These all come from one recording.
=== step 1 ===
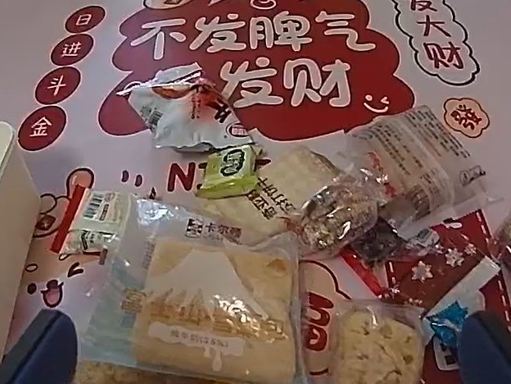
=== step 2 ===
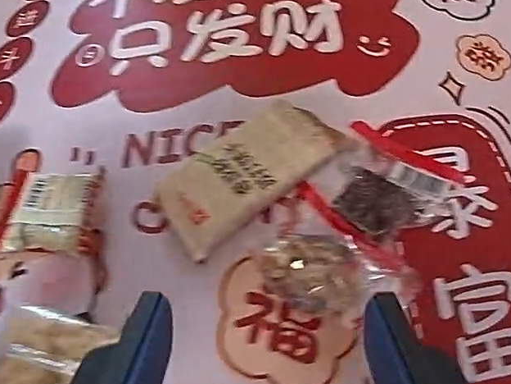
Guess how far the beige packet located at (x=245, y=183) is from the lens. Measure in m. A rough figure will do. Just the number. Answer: 0.31
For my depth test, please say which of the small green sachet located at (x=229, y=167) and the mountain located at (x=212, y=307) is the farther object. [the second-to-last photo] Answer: small green sachet
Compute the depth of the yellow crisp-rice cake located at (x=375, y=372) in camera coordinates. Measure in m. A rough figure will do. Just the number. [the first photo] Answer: 0.29
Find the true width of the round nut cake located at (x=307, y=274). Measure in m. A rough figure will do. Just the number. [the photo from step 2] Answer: 0.06
